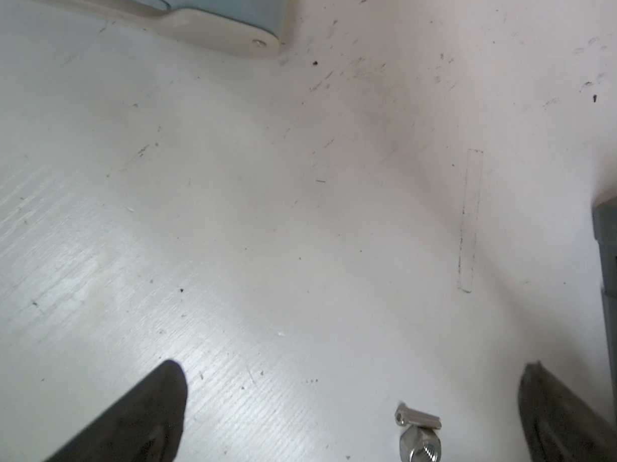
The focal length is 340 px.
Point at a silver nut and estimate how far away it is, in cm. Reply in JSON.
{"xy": [419, 439], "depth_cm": 21.0}
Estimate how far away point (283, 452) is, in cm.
19.1
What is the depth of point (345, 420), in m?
0.203
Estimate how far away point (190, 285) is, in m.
0.169
